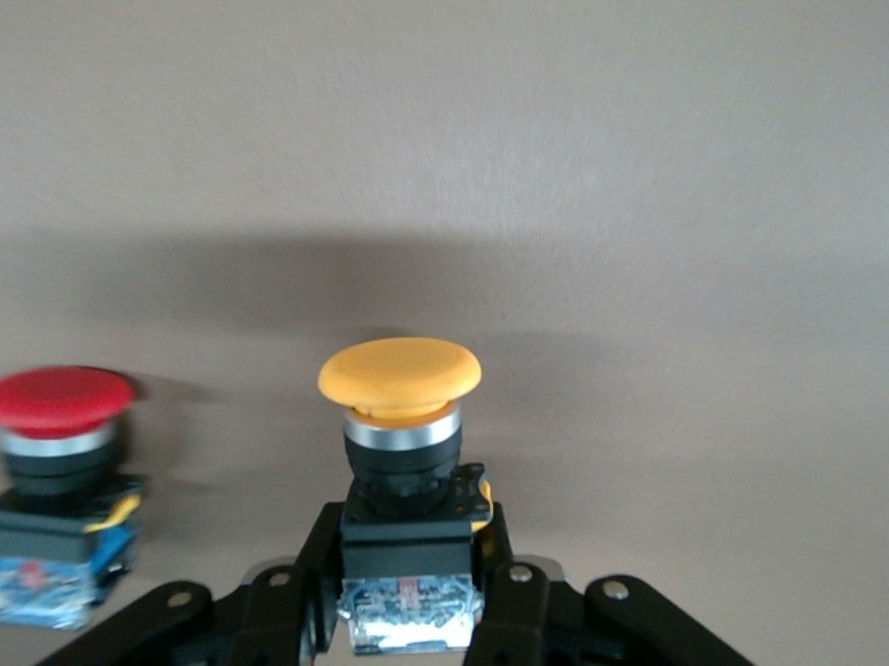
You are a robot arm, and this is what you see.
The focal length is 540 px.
<question>What's the end-to-end length of the yellow button located at column 391, row 378?
[A] 7.0 centimeters
[B] 12.5 centimeters
[C] 2.2 centimeters
[D] 3.9 centimeters</question>
<answer>[D] 3.9 centimeters</answer>
<question>What depth does the camera see the red-capped button located at column 65, row 401 at?
[A] 16.4 centimeters
[B] 9.9 centimeters</question>
<answer>[A] 16.4 centimeters</answer>
<question>How far back from the lens is the yellow button located at column 391, row 378?
[A] 58.3 centimeters
[B] 27.3 centimeters
[C] 12.8 centimeters
[D] 6.0 centimeters</question>
<answer>[C] 12.8 centimeters</answer>
